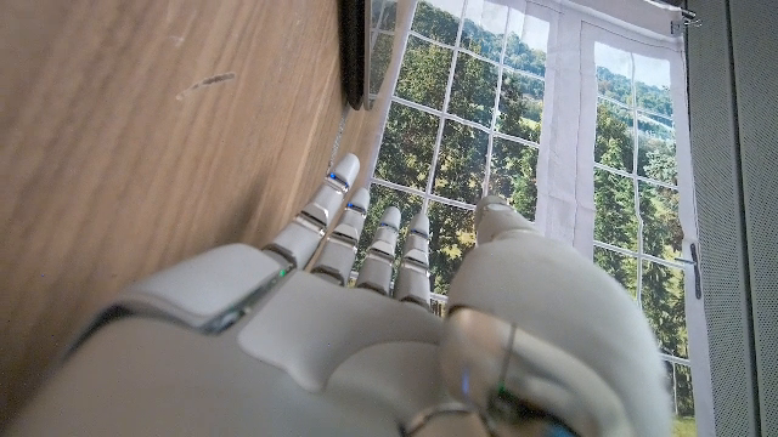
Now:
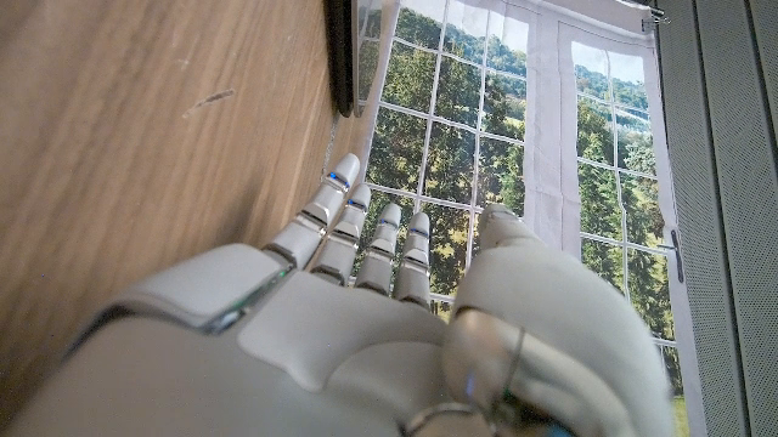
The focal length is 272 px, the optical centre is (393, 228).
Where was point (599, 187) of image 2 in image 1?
[616, 195]
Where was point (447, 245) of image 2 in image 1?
[455, 246]
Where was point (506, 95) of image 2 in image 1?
[523, 95]
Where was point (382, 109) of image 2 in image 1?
[394, 104]
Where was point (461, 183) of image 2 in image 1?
[471, 184]
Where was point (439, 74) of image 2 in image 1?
[454, 71]
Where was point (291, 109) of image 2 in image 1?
[297, 98]
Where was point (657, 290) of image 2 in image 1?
[671, 305]
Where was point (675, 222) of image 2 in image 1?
[695, 235]
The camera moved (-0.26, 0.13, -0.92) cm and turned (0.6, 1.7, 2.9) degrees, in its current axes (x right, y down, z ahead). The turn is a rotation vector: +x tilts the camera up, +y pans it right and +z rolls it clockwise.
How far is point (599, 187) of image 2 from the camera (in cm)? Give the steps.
In image 1: (616, 195)
Lens distortion: small
With the camera's turn undone = (616, 195) rotated by (-0.6, -1.7, -2.9) degrees = (601, 188)
Disparity in x = 601 - 599 = 2 px, too small to triangulate
Estimated depth: about 70.4 cm
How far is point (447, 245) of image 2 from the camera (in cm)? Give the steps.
In image 1: (455, 246)
Lens distortion: small
With the camera's turn undone = (455, 246) rotated by (-0.6, -1.7, -2.9) degrees = (448, 246)
Disparity in x = 448 - 447 = 1 px, too small to triangulate
Estimated depth: about 60.9 cm
